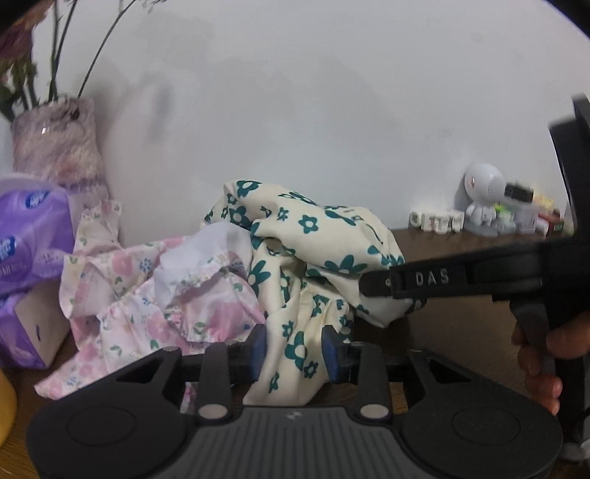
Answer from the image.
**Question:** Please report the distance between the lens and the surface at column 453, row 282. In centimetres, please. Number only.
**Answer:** 10.7

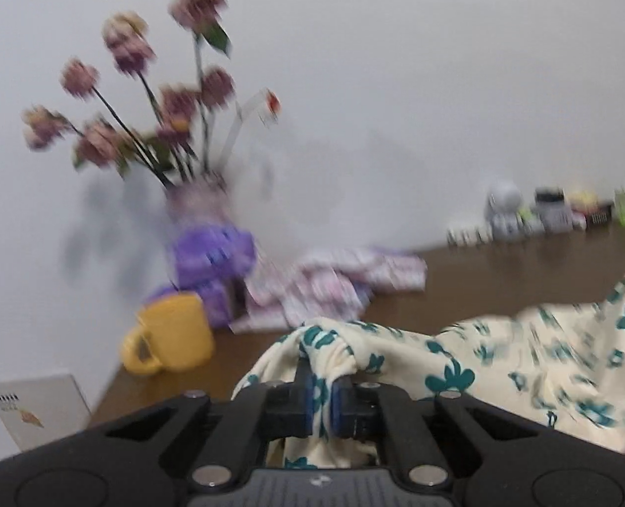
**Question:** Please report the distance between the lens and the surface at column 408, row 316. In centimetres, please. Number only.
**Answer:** 50.8

